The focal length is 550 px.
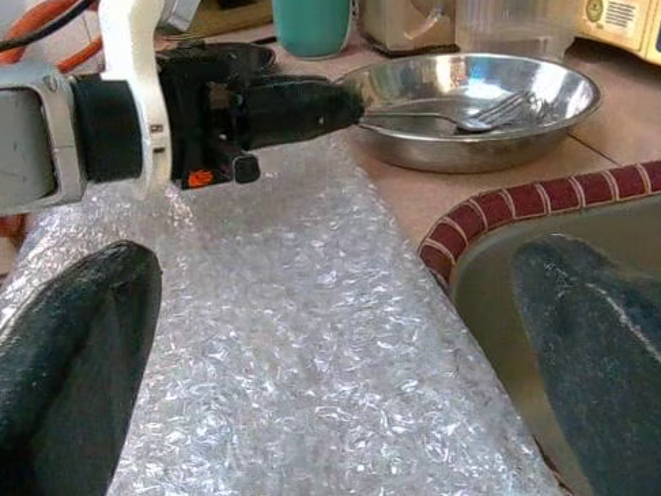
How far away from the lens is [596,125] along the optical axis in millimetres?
343

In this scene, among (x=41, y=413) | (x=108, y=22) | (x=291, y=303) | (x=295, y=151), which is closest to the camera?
(x=41, y=413)

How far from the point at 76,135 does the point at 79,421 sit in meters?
0.176

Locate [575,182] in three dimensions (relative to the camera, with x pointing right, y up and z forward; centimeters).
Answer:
(12.8, 3.4, 29.0)

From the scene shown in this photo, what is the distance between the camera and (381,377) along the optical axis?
0.520 feet

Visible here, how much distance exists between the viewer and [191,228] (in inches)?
9.82

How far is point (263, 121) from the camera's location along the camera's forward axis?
9.65 inches

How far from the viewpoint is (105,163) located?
220 mm

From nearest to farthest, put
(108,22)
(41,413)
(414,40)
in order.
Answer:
1. (41,413)
2. (108,22)
3. (414,40)

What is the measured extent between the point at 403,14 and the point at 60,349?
46.4 centimetres

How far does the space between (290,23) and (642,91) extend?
30.4cm

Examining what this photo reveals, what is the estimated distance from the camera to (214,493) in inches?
5.16

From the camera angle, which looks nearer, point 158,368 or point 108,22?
point 158,368

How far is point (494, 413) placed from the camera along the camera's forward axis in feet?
0.475

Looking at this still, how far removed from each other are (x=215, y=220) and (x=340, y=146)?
9.5cm

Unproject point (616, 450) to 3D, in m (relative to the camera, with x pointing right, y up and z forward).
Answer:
(0.037, -0.026, 0.074)

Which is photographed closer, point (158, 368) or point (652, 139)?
point (158, 368)

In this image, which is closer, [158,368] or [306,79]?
[158,368]

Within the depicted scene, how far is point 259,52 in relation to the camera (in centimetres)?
49.6

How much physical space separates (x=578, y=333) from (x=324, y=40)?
1.571ft

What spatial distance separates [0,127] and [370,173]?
0.608 feet

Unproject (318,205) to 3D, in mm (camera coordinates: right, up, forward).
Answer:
(-6, 20, 255)

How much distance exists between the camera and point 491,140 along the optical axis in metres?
0.279
